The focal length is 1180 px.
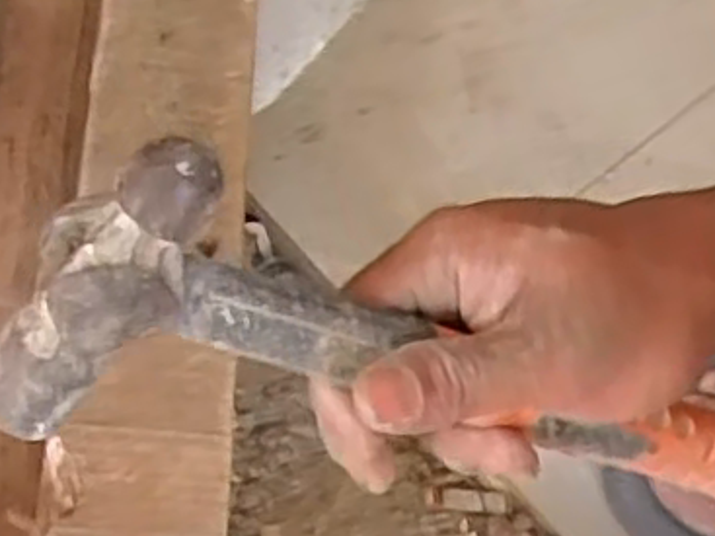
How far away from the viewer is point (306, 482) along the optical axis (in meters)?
0.502

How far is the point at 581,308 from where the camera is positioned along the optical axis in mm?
326

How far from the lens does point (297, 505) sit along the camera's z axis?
1.636 ft

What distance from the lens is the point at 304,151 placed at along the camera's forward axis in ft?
1.810

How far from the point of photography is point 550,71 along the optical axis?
581mm

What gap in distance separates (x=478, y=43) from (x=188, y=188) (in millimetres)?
342

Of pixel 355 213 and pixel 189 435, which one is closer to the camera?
pixel 189 435

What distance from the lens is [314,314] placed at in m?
0.312

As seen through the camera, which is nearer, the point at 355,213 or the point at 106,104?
the point at 106,104

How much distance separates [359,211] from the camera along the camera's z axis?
1.759 ft

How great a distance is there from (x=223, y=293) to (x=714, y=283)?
0.134 metres

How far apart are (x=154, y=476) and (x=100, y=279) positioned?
0.164 metres

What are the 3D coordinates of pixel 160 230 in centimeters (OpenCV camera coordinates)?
(-4.6, -0.9, 27.2)

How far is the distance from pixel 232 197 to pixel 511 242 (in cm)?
17.7

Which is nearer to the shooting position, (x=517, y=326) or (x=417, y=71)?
(x=517, y=326)

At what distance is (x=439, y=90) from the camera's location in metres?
0.570

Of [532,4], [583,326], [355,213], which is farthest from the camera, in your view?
[532,4]

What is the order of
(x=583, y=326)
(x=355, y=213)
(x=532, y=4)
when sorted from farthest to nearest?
(x=532, y=4) → (x=355, y=213) → (x=583, y=326)

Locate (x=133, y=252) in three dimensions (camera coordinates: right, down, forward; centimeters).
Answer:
(-5.2, -0.4, 27.4)

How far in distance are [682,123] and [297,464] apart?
24.6cm

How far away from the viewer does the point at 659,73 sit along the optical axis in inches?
23.17

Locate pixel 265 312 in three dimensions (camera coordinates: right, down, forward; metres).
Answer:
(-0.024, 0.012, 0.305)

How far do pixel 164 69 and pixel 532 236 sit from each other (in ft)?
0.699
